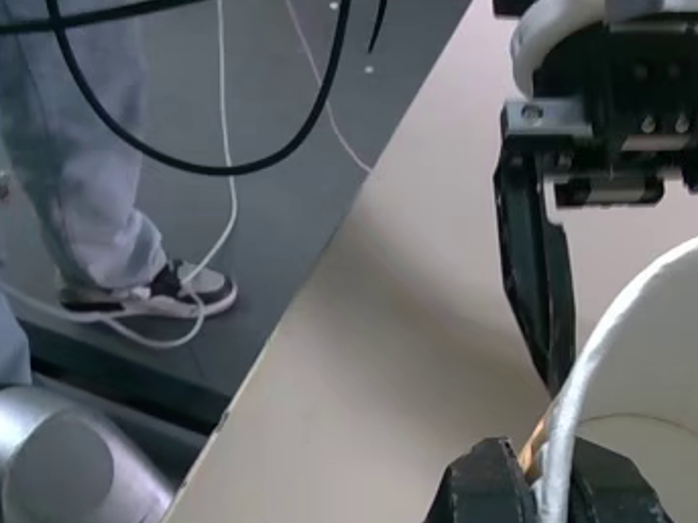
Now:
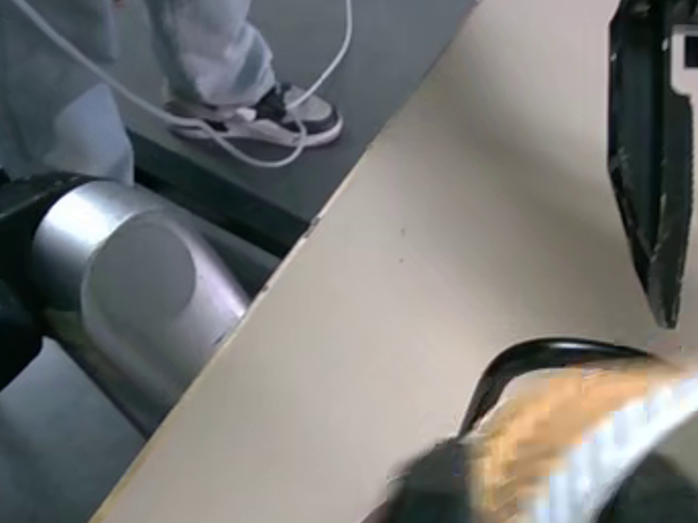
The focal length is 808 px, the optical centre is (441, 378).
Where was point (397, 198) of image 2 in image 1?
[311, 361]
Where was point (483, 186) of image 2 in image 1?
[388, 339]
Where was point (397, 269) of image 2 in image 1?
[320, 427]
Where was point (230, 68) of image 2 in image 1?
[122, 252]
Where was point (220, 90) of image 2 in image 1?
[113, 274]
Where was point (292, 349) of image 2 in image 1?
[230, 517]
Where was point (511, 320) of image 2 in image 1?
[433, 458]
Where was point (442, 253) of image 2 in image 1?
[360, 405]
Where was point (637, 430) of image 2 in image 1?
moved
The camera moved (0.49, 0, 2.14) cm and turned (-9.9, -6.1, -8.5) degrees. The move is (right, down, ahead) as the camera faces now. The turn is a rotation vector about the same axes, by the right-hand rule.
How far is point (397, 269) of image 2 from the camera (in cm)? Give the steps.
Match in image 1: (320, 427)
Lens distortion: small
Without the rotation = (320, 427) rotated by (9.9, 6.1, 8.5) degrees = (411, 276)
Shift in x = 411 - 397 = 14 px
Pixels from centre = 411 - 441 = -30 px
Depth = (focal length * move right - pixels from centre * move ahead) / shift = (808 * 0.49 - (-30) * 2.14) / 14 = (395.92 - (-64.2)) / 14 = 460.12 / 14 = 32.9 cm
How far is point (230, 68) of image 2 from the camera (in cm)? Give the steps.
Match in image 1: (122, 252)
Lens distortion: small
Without the rotation = (122, 252) rotated by (9.9, 6.1, 8.5) degrees = (238, 70)
Shift in x = 238 - 230 = 8 px, too small to triangulate
Estimated depth: about 123.1 cm
